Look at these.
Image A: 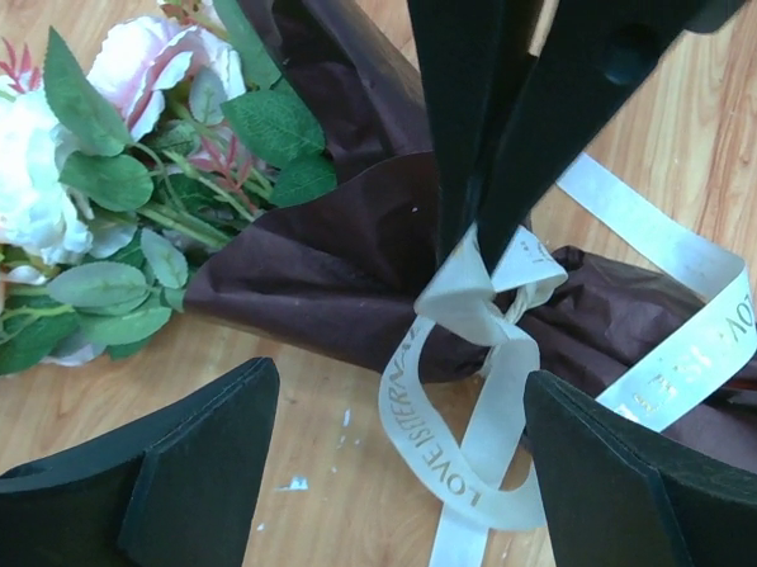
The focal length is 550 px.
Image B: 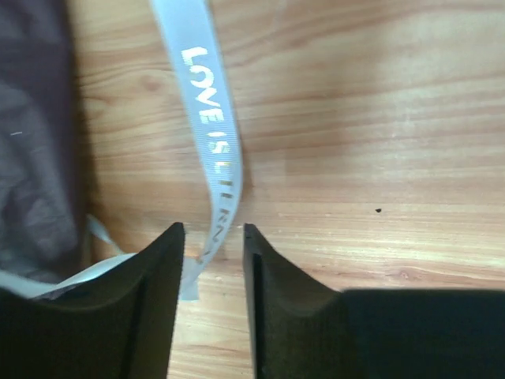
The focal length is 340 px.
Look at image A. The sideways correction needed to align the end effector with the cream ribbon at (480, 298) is two centimetres right.
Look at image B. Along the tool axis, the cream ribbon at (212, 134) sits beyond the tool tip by five centimetres.
